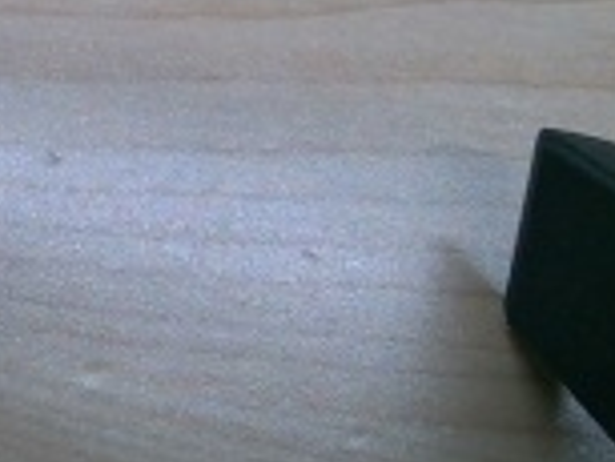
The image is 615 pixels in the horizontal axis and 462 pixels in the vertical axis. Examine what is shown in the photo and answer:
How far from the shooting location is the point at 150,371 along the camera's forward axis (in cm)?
9.7

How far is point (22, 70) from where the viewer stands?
10.8 cm

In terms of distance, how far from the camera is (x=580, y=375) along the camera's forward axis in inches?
3.51

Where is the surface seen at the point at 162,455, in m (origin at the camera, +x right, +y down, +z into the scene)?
(-0.015, 0.024, 0.094)

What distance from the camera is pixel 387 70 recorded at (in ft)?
0.391

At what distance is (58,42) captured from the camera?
111 mm

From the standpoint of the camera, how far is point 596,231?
0.085 m

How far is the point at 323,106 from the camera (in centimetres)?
11.5

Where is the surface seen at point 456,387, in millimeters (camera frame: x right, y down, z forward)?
(15, 17, 104)

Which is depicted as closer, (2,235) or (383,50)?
(2,235)

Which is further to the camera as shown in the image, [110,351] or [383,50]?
[383,50]

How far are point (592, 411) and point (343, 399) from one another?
2.5cm

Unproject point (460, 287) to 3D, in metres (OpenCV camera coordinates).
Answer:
(0.017, 0.006, 0.109)

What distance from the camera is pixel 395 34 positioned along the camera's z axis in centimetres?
12.2

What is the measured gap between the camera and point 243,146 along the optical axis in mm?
110

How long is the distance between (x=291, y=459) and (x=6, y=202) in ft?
0.143

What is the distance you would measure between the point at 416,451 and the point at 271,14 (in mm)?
58

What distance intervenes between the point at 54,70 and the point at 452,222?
53mm
